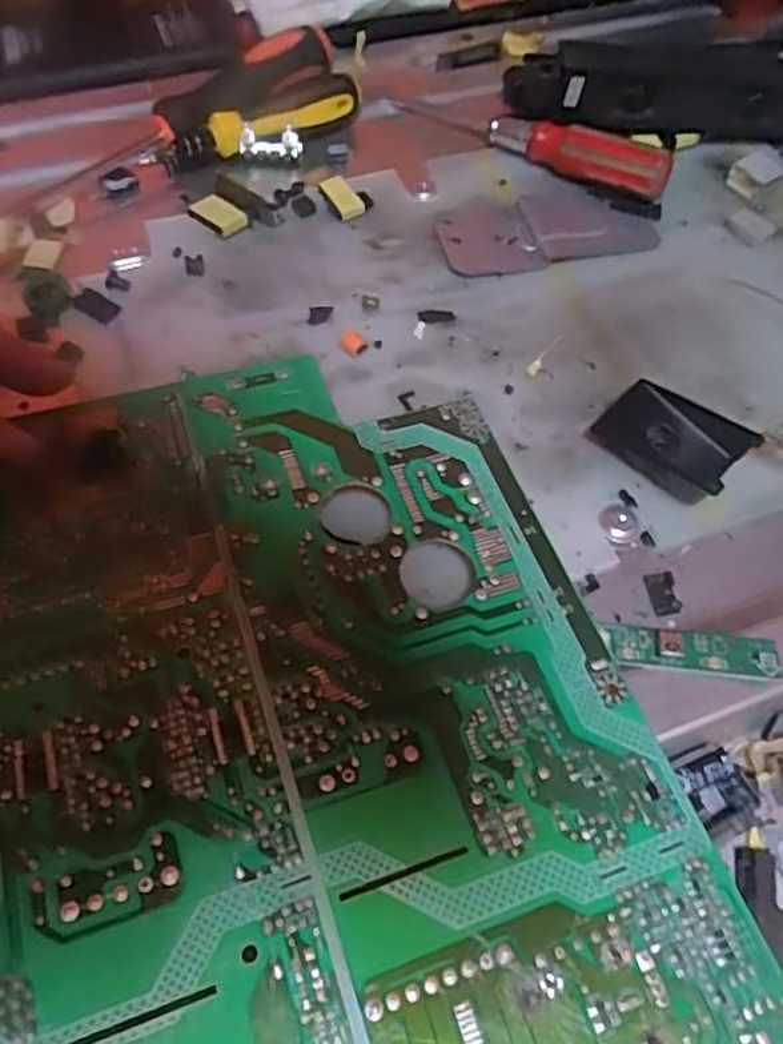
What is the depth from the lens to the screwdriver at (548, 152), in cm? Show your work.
Opposite edges: (388, 99), (670, 178)
True size across the view ≈ 13.1 cm
Apparent size = √((670 - 388)² + (178 - 99)²) = 293 px
Focal length ≈ 750 px
Distance = focal length × true size / apparent size = 750 × 13.1 / 293 = 33.5 cm
